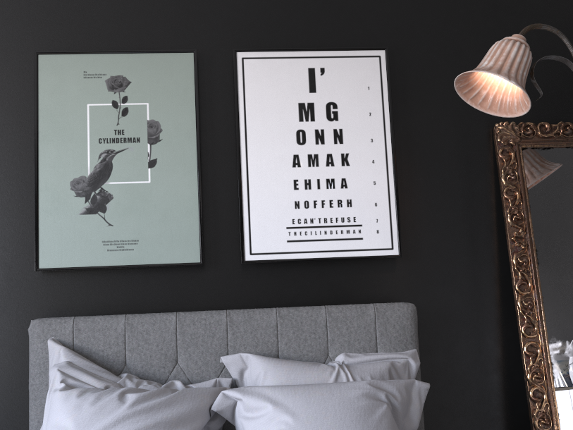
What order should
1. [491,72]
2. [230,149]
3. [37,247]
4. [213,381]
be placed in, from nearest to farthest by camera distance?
[491,72] < [213,381] < [37,247] < [230,149]

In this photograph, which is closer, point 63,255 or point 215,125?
point 63,255

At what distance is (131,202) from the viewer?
299 centimetres

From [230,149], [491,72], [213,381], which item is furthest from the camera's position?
[230,149]

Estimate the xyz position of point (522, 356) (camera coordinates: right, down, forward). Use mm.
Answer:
(1127, 676, 2992)

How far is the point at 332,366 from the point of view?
8.85 ft

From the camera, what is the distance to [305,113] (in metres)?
3.15

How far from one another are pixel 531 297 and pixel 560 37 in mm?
1194

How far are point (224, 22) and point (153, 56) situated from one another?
0.41 m

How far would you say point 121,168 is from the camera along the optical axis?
9.88 feet

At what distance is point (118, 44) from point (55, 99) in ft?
1.39

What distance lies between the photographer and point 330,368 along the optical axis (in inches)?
106

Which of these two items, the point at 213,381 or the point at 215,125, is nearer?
the point at 213,381

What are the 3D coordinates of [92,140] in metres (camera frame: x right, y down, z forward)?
(-0.94, -0.36, 3.02)

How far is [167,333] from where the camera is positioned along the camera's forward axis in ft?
9.17

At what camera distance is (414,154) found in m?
3.22

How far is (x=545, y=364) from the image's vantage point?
295 cm

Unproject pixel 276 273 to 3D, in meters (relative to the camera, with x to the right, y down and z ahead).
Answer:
(-0.05, 0.29, 3.05)

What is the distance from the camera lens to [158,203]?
300 centimetres

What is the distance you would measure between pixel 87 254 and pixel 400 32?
195cm

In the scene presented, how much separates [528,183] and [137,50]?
2068mm

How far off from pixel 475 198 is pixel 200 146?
1.42 meters

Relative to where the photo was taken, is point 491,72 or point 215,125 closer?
point 491,72
